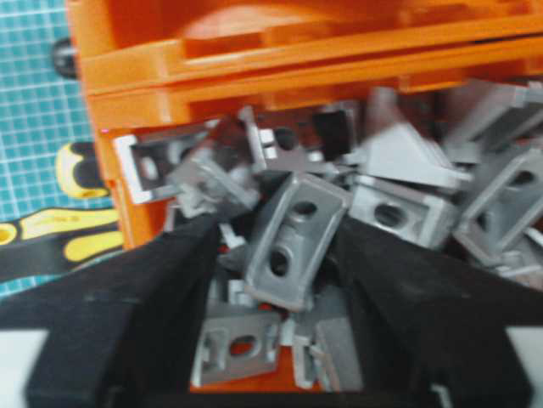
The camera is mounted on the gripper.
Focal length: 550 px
Operator: How far away from the viewer does the container rack @ x=255, y=76 sit in mm? Return JSON.
Robot: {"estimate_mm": 137}
Operator: How far does the camera sit from the spot at x=280, y=341 in mm? Return JSON.
Robot: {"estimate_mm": 177}
Operator: what depth is the spot at x=163, y=123 at
I need it in mm. Return JSON.
Robot: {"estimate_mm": 139}
Operator: I need to know which is nearer the camera, the spot at x=14, y=308 or the spot at x=439, y=61. Return JSON.
Robot: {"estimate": "spot at x=14, y=308"}
